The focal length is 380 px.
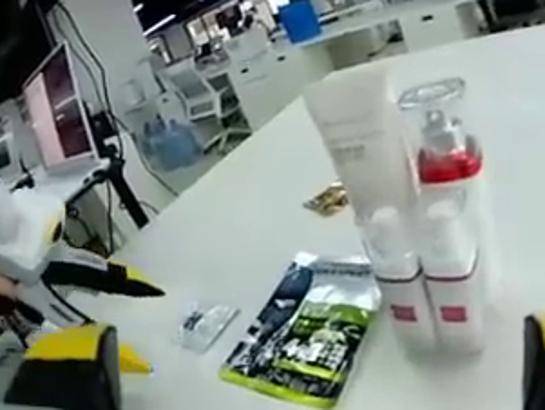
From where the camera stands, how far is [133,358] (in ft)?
0.96

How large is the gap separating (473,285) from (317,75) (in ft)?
9.37

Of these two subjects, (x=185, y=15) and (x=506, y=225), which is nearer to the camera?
(x=506, y=225)

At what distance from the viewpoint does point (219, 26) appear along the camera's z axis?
5.02 metres

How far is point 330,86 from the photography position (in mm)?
210

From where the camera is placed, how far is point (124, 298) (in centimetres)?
48.8

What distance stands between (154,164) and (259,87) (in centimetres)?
145.9

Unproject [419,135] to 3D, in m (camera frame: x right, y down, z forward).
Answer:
(0.081, -0.038, 0.198)

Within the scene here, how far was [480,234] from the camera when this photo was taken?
0.18 m

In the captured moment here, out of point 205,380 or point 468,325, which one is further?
point 205,380

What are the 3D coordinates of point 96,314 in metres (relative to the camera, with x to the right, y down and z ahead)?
(-0.246, 0.157, 0.476)

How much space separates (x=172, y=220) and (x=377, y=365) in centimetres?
48.3

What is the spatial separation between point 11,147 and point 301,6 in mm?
2401

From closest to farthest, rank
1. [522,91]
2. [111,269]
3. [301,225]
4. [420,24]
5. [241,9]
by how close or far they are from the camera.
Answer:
[111,269]
[301,225]
[522,91]
[420,24]
[241,9]

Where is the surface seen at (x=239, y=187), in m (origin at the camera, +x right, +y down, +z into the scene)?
(-0.056, -0.029, 0.654)

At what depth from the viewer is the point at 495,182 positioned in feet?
1.17

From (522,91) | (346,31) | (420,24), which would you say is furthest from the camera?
(346,31)

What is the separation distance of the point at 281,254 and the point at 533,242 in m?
0.26

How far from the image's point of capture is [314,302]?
331 millimetres

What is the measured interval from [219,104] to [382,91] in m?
3.57

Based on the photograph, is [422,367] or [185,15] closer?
[422,367]

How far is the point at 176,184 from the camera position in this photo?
3.37 m

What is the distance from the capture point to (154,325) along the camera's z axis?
1.330 ft
